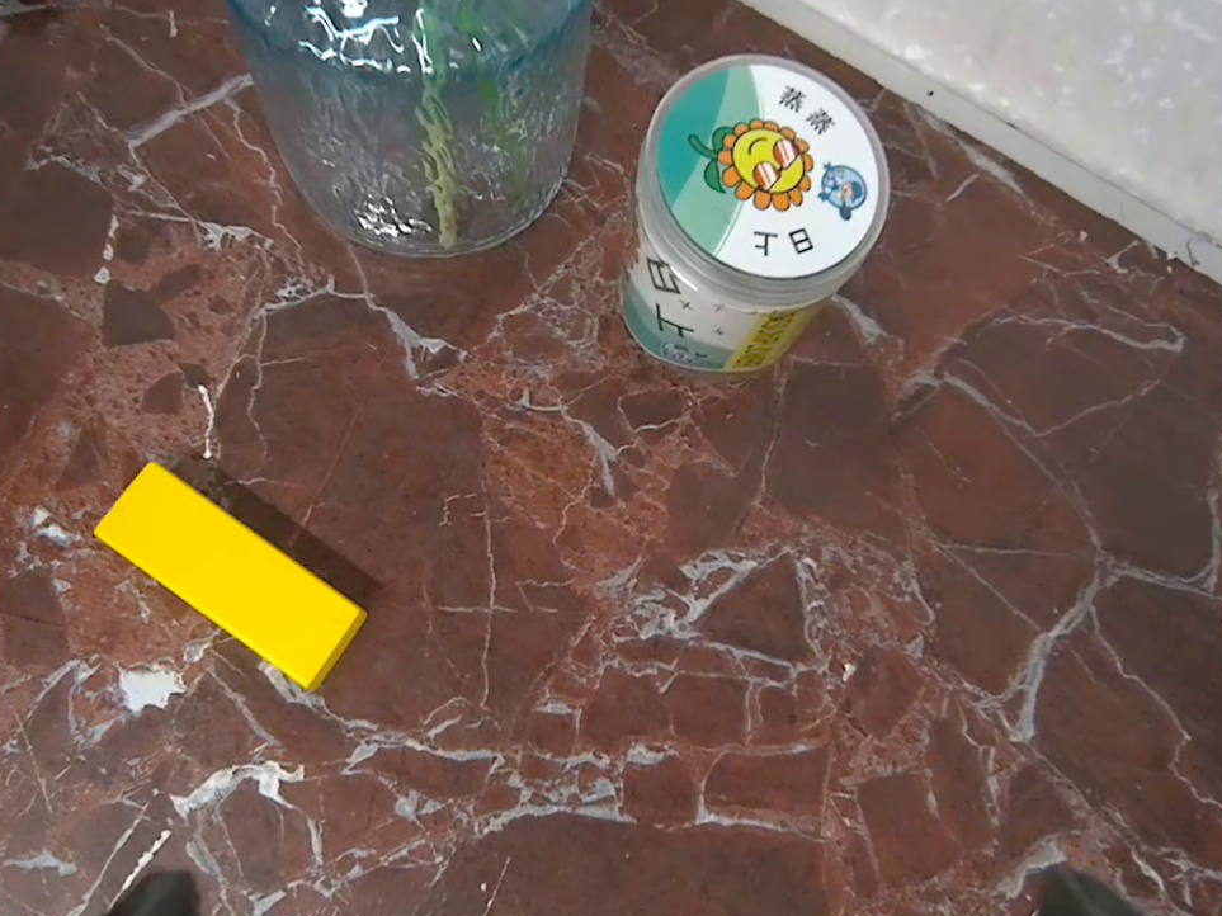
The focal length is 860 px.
Input: Give the depth of the yellow block located at (187,544) relative to the camera. Report lengths in inches.
Output: About 11.7 inches from the camera.
Input: What is the longest measurement of the yellow block located at (187,544)? Report lengths in inches.
Output: Approximately 3.6 inches.
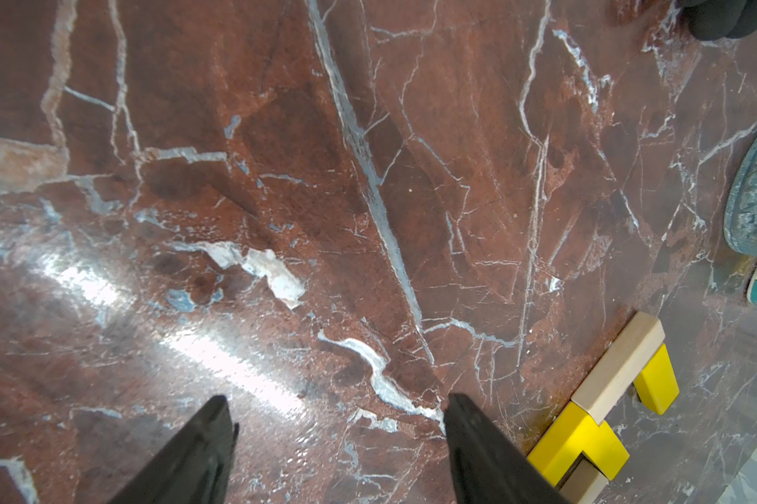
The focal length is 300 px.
Input: Give the depth of the yellow block located at (573,436) relative to the camera. Report lengths in inches.
Output: About 9.3 inches from the camera.
Input: What is the longest measurement of the tan block located at (639,340)? Report lengths in inches.
Output: Approximately 3.5 inches.
